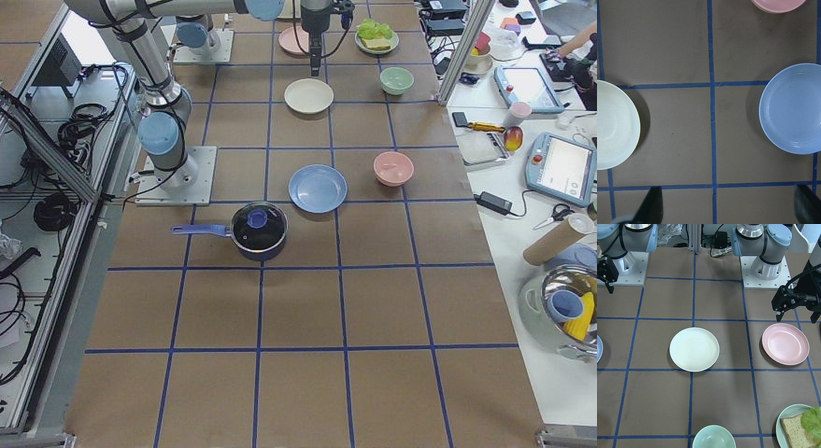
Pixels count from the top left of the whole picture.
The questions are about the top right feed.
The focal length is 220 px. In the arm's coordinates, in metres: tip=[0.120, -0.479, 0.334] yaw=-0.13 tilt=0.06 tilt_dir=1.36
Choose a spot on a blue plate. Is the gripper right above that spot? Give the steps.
Blue plate: at (804, 108)
Going straight down, the gripper lands at: (716, 128)
Error right in the picture ≈ 0.201 m
Error up in the picture ≈ 0.044 m
Picture right, in the arm's axes = (cos(yaw), sin(yaw)) = (cos(-0.13), sin(-0.13)) = (0.992, -0.130)
Picture up, in the arm's axes = (-sin(yaw), cos(yaw)) = (0.130, 0.992)
Move = error right * picture right + error up * picture up = 0.201 * (0.992, -0.130) + 0.044 * (0.130, 0.992) = (0.205, 0.018) m
Goal = tip + move = (0.120, -0.479) + (0.205, 0.018) = (0.325, -0.461) m
Length of the move = sqrt(0.205^2 + 0.018^2) = 0.206 m
Lined up (within 0.02 m)? 0.206 >= 0.02, so no
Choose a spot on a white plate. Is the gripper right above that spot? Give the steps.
White plate: at (598, 123)
Going straight down, the gripper lands at: (716, 128)
Error right in the picture ≈ -0.268 m
Error up in the picture ≈ 0.020 m
Picture right, in the arm's axes = (cos(yaw), sin(yaw)) = (cos(-0.13), sin(-0.13)) = (0.992, -0.130)
Picture up, in the arm's axes = (-sin(yaw), cos(yaw)) = (0.130, 0.992)
Move = error right * picture right + error up * picture up = -0.268 * (0.992, -0.130) + 0.020 * (0.130, 0.992) = (-0.263, 0.055) m
Goal = tip + move = (0.120, -0.479) + (-0.263, 0.055) = (-0.143, -0.424) m
Length of the move = sqrt((-0.263)^2 + 0.055^2) = 0.269 m
Lined up (within 0.02 m)? 0.269 >= 0.02, so no
